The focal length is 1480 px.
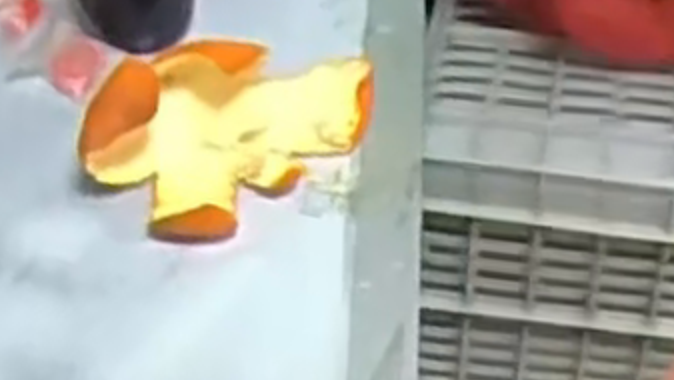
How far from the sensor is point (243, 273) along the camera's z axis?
551 mm

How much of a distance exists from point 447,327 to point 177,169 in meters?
0.38

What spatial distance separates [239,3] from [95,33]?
0.07 meters

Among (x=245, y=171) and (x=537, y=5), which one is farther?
(x=537, y=5)

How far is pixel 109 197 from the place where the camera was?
0.57 meters

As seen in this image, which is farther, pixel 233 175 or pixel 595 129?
pixel 595 129

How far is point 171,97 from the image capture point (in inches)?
23.28

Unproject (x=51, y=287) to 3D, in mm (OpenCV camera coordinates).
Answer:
(-103, 35, 542)

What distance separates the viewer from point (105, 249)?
55.9cm

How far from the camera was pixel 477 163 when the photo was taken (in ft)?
2.77

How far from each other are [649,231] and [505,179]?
0.09 meters

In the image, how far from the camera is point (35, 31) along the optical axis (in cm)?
63.6

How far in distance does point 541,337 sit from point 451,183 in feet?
0.43

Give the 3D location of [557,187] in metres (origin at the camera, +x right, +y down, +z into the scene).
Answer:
(0.125, -0.002, 0.838)

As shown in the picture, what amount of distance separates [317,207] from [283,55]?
114mm

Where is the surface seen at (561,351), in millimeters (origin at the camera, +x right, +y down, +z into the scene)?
(141, 102, 923)

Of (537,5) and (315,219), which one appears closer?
(315,219)

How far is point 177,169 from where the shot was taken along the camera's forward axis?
0.58 metres

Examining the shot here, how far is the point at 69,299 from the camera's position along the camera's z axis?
53.9 centimetres

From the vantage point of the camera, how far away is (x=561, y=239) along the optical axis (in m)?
0.86

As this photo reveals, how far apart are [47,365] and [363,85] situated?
18.4 cm
